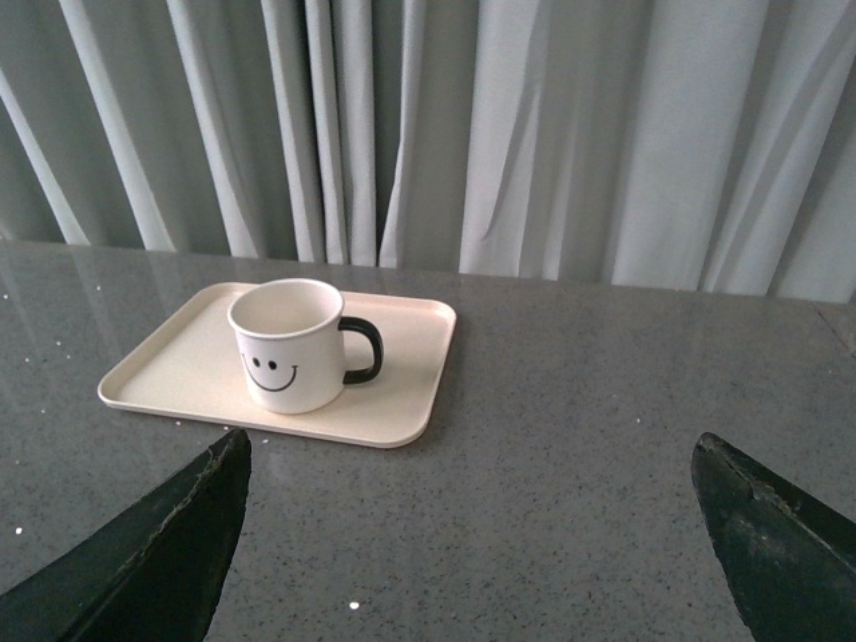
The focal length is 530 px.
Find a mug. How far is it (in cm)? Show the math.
Position in the image: (289, 367)
Edge pixels: (241, 360), (371, 323)
Size in the image = sqrt((371 - 241)^2 + (360 - 323)^2) = 135 px
Physical size: about 11.0 cm
Distance = focal length * physical size / size in the image = 530 * 11.0 / 135 = 43.2 cm
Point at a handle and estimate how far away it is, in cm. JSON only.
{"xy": [355, 324], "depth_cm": 44.3}
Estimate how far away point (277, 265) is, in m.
0.72
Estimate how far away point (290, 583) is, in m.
0.33
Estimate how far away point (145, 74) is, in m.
0.65
